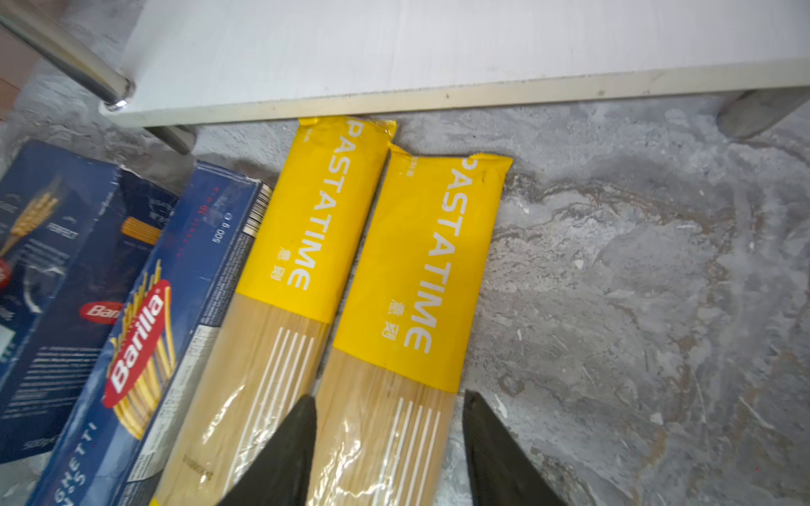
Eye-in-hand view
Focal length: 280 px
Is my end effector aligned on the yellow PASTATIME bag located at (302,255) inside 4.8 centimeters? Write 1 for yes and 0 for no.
0

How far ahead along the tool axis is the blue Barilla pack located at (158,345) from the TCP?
8.3 centimeters more.

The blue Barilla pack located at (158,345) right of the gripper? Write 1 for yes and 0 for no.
0

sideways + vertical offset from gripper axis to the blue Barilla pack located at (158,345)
Shift 16.0 centimeters left and 5.5 centimeters down.

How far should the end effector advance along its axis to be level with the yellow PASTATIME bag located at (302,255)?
About 11.6 centimeters along the axis.

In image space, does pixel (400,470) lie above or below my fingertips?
In the shot, pixel (400,470) is below the fingertips.

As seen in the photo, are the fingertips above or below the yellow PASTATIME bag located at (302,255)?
In the photo, the fingertips are below the yellow PASTATIME bag located at (302,255).

